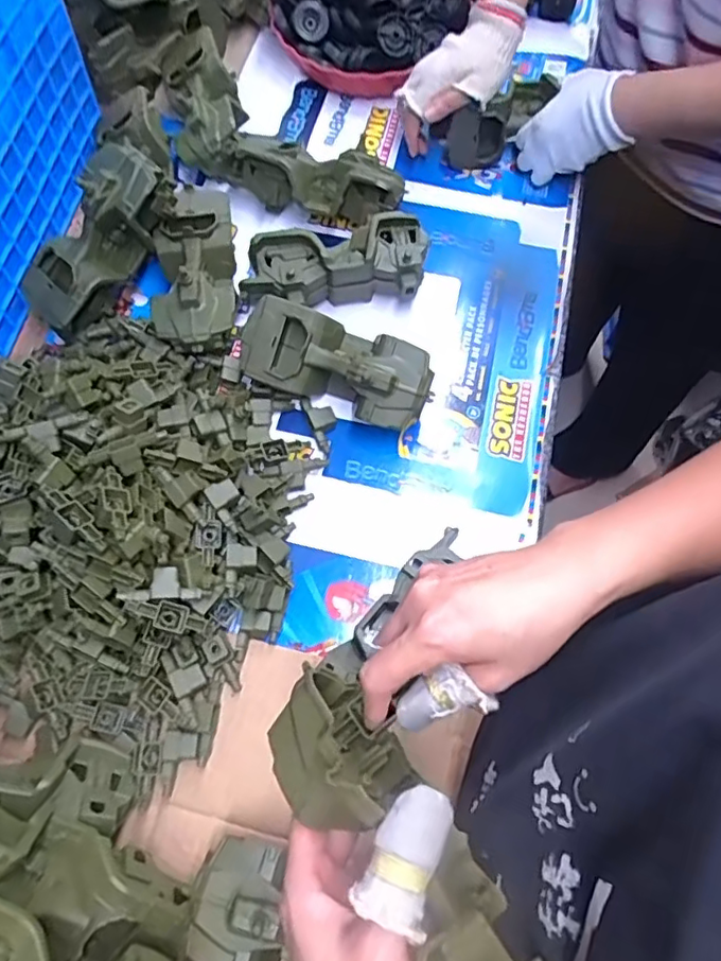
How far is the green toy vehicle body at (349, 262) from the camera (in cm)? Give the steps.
Endpoints: (250, 267), (427, 252)
Physical size: about 17.8 cm
Size in pixels = sqrt((427 - 250)^2 + (267 - 252)^2) = 178 px
Focal length: about 620 px
Depth = focal length * physical size / size in pixels = 620 * 17.8 / 178 = 62.0 cm
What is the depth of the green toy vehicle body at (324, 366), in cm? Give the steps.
Endpoints: (242, 329), (428, 398)
Physical size: about 18.5 cm
Size in pixels = sqrt((428 - 242)^2 + (398 - 329)^2) = 198 px
Depth = focal length * physical size / size in pixels = 620 * 18.5 / 198 = 57.9 cm
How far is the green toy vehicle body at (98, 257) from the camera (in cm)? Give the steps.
Endpoints: (150, 158), (52, 331)
Physical size: about 18.4 cm
Size in pixels = sqrt((150 - 52)^2 + (331 - 158)^2) = 199 px
Depth = focal length * physical size / size in pixels = 620 * 18.4 / 199 = 57.3 cm
